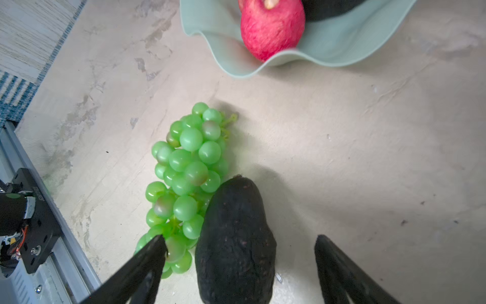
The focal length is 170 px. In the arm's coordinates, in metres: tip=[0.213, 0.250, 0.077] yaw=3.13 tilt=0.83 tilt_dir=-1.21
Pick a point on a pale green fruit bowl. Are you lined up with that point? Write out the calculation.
Pale green fruit bowl: pixel (340, 40)
Spot straight below the gripper: (248, 241)
Offset right in the image ≈ 0.081 m
Offset up in the image ≈ 0.158 m
Image right, in the arm's axes = (cos(yaw), sin(yaw)) = (cos(3.13), sin(3.13)) = (-1.000, 0.012)
Image up, in the arm's axes = (-sin(yaw), cos(yaw)) = (-0.012, -1.000)
Move = offset right × image right + offset up × image up = 0.081 × (-1.000, 0.012) + 0.158 × (-0.012, -1.000) = (-0.083, -0.157) m
Target = tip + move = (0.213, 0.250) + (-0.083, -0.157) = (0.130, 0.093) m
Distance to move = √((-0.083)² + (-0.157)²) = 0.178 m
Lined up (within 0.02 m)? 0.178 ≥ 0.02, so no
